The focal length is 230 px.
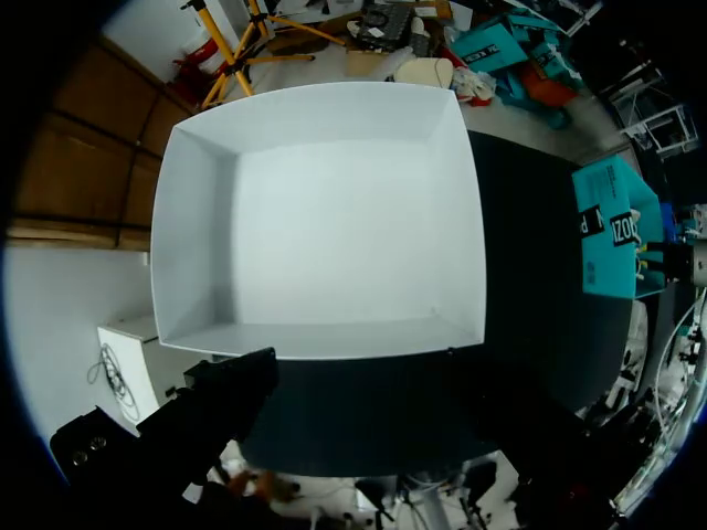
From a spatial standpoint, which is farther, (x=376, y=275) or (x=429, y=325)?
(x=376, y=275)

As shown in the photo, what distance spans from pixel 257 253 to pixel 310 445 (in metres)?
0.367

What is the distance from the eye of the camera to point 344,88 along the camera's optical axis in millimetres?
208

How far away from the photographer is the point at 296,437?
0.347 metres

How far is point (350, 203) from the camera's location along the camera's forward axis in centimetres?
34.1

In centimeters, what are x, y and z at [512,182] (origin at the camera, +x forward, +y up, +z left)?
(34.8, 16.6, -28.5)

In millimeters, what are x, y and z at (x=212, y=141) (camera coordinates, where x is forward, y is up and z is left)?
(273, 204, 232)

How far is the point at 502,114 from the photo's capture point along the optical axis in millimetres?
1104

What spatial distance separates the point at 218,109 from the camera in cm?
20.1

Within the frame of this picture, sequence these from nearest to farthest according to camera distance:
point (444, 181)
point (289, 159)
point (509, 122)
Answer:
point (444, 181), point (289, 159), point (509, 122)

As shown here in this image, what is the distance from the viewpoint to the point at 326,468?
0.349 meters

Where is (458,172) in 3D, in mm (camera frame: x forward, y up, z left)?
(234, 113, -114)

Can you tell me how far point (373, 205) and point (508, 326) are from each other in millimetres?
315

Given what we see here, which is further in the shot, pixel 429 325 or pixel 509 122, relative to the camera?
pixel 509 122

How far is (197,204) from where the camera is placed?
287mm

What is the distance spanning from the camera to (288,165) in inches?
13.29

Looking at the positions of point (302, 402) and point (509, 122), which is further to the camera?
point (509, 122)

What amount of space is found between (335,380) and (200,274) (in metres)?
0.273

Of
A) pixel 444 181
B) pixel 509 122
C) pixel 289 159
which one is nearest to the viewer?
pixel 444 181

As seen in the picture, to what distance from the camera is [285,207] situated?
33.9cm

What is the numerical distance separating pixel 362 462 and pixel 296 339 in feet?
1.047

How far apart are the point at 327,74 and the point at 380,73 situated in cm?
32.9

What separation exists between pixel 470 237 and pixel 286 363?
322 millimetres
